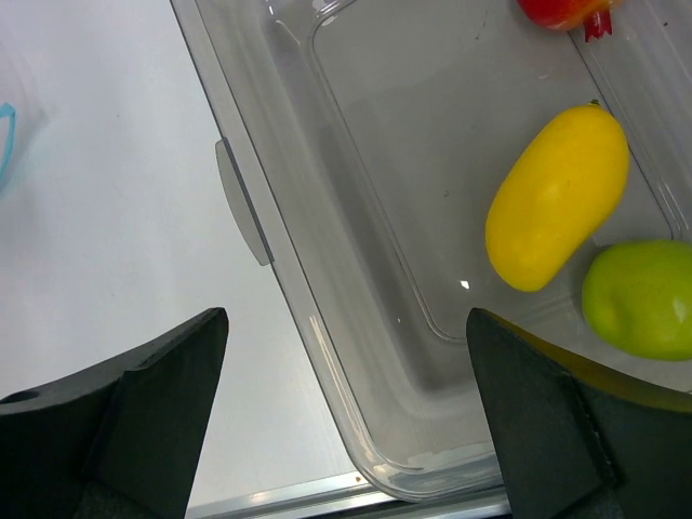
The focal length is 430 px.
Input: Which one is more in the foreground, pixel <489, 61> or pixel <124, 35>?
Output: Pixel <489, 61> is nearer.
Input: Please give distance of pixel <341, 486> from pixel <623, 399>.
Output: Roughly 32.6 centimeters.
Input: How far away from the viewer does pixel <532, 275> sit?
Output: I'd estimate 26.8 centimeters.
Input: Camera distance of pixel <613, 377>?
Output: Around 8.6 centimeters.
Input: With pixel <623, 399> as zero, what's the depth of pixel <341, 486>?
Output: Looks like 27.9 centimeters.
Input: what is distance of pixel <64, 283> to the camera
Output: Maybe 43.0 centimeters.
